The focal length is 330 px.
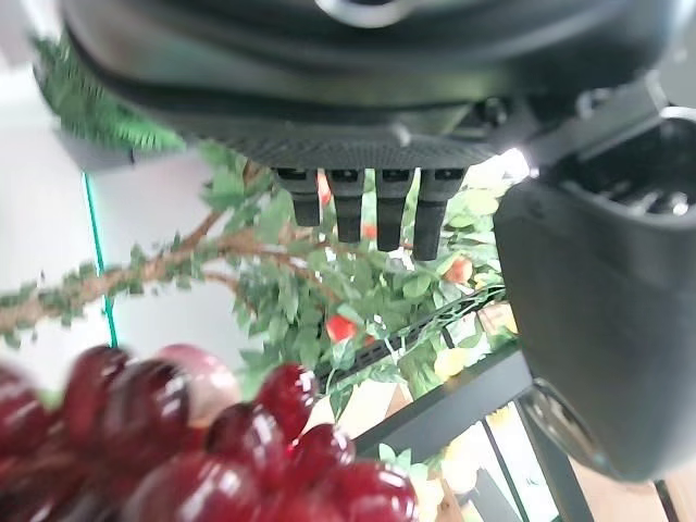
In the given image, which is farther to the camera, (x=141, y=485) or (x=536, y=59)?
(x=141, y=485)

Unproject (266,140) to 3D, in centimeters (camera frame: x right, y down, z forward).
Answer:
(-1.9, -2.5, 6.4)

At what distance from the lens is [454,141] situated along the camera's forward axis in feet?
0.206

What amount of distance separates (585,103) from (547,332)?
0.178 ft

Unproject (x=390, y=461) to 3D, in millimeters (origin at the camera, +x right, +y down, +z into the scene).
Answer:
(17, 121, 210)

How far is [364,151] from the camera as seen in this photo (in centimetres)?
7.0

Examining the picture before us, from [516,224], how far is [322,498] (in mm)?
100

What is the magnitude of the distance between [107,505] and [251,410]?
4.4 centimetres

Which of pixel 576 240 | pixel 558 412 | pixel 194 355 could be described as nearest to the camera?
pixel 576 240

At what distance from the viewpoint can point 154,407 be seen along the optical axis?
0.338 ft

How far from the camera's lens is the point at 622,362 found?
0.068m

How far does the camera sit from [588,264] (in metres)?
0.067

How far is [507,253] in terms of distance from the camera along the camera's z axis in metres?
0.089

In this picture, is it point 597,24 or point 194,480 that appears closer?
point 597,24

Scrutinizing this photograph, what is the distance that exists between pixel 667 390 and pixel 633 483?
4.1cm

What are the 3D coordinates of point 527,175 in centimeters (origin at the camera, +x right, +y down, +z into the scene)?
(3.5, -2.1, 7.1)

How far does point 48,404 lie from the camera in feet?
0.340

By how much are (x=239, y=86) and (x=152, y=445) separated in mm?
105

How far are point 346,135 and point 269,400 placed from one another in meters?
0.102

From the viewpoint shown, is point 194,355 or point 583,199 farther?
point 194,355

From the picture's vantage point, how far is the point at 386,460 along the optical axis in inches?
8.26

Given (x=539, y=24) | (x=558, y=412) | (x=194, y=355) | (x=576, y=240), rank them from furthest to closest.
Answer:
(x=194, y=355)
(x=558, y=412)
(x=576, y=240)
(x=539, y=24)

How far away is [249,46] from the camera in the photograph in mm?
47
